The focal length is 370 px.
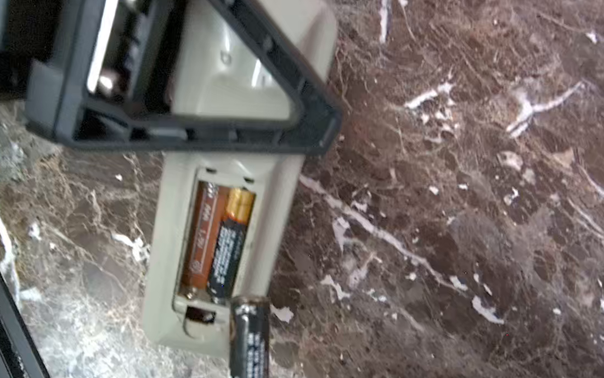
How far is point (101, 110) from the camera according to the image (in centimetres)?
9.6

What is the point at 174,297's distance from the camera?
13.6 centimetres

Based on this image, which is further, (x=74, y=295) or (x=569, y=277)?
(x=569, y=277)

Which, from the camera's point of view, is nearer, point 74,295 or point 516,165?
point 74,295

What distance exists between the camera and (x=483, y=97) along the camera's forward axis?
11.98 inches

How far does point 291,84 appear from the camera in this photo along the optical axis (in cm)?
11.3

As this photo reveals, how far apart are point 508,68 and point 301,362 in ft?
0.832

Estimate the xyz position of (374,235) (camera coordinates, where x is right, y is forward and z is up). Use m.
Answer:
(0.046, 0.257, -0.030)

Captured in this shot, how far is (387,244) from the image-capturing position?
25.5 centimetres

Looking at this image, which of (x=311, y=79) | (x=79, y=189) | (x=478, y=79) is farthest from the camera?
(x=478, y=79)

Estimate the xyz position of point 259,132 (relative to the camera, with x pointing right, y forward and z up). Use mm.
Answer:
(-14, 117, 16)

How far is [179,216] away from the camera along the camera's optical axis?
12.8cm

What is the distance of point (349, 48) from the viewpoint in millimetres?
309

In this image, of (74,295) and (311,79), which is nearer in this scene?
(311,79)

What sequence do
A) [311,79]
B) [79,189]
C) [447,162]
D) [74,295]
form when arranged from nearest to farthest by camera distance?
1. [311,79]
2. [74,295]
3. [79,189]
4. [447,162]

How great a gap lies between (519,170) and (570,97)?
7.0 cm

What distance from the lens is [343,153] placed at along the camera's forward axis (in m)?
0.276

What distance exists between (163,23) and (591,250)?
289 mm

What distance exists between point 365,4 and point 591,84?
0.172 metres

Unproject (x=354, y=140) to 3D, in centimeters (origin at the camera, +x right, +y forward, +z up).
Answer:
(3.5, 28.1, 3.1)

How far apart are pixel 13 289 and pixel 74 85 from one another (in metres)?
0.202

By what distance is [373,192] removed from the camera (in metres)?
0.268

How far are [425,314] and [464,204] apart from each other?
0.077m
